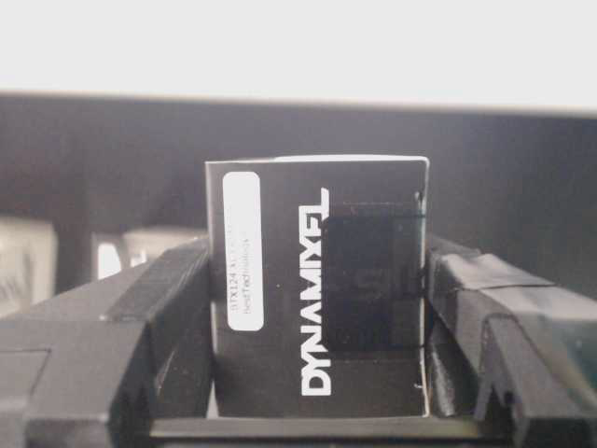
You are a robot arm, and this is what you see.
Operator: The spot at pixel x=375, y=356 — depth?
Robot: Looks like 5.1 in.
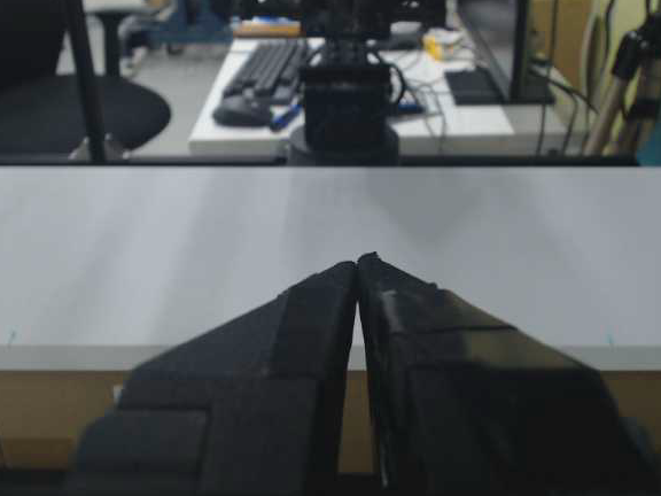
Operator: The spot at pixel x=8, y=412 — depth?
Robot: Looks like 15.6 in.
